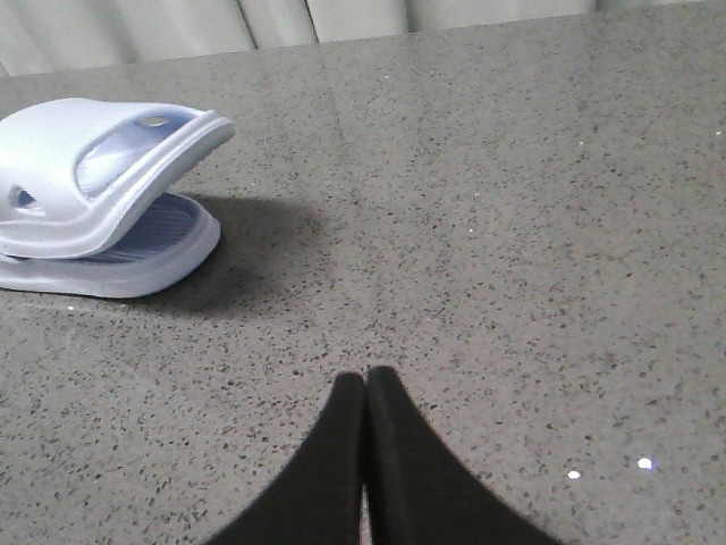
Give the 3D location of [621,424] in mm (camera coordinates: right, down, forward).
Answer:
(94, 61, 208)

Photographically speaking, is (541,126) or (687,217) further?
(541,126)

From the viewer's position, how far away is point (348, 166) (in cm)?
38.6

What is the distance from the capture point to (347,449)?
0.083 metres

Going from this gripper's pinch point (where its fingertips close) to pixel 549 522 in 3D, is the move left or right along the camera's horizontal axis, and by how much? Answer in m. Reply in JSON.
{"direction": "right", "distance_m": 0.061}

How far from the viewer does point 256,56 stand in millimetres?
590

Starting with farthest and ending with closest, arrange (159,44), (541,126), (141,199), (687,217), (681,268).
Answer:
(159,44) → (541,126) → (687,217) → (681,268) → (141,199)

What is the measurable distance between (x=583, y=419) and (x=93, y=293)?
269 mm

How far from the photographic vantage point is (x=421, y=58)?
494 millimetres

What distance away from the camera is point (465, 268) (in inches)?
11.30

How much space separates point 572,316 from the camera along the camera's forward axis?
0.818 ft

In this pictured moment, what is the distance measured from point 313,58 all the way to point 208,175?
0.199m

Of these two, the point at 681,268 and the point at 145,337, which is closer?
the point at 681,268

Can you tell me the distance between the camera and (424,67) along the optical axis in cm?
47.9

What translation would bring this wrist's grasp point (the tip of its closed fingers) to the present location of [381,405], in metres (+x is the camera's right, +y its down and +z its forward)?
(0.002, -0.007, -0.022)

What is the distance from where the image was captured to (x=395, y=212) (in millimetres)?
336

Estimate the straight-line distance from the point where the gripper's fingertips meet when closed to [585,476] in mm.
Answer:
118

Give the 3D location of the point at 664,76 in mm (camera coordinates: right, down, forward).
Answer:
(201, -125, 381)

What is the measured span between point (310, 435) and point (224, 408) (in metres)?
0.180

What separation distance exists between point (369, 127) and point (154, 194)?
21.7cm

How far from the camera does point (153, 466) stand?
0.787ft

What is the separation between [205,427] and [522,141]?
256 mm

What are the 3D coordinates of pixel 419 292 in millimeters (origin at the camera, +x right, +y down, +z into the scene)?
(26, 16, 281)

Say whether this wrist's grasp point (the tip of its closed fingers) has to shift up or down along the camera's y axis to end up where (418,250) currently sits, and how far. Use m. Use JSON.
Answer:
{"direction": "up", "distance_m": 0.038}

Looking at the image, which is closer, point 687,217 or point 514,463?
point 514,463

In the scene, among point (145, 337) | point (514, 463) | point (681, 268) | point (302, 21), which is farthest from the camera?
point (302, 21)

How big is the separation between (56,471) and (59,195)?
0.122 meters
